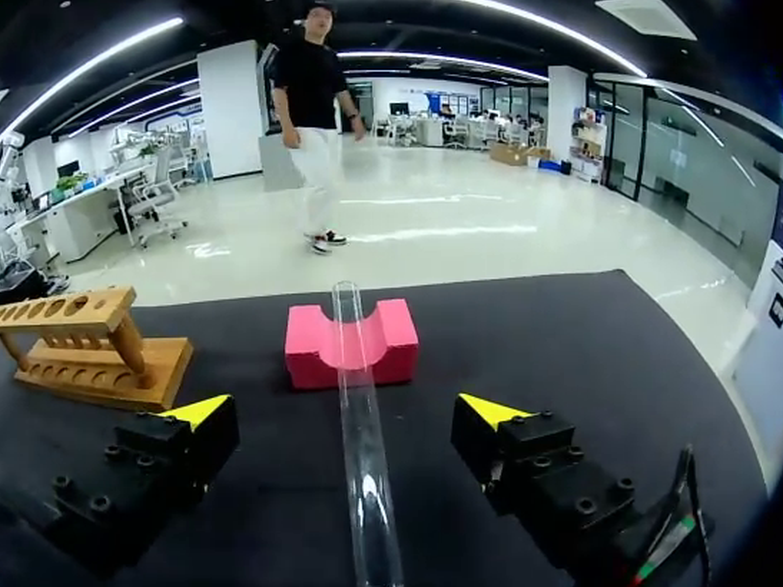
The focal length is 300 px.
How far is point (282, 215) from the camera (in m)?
2.794
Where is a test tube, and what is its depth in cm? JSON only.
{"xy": [361, 486], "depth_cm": 12.8}
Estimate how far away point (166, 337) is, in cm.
23.4
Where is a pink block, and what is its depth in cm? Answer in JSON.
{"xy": [390, 332], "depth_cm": 18.2}
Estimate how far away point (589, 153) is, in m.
4.093
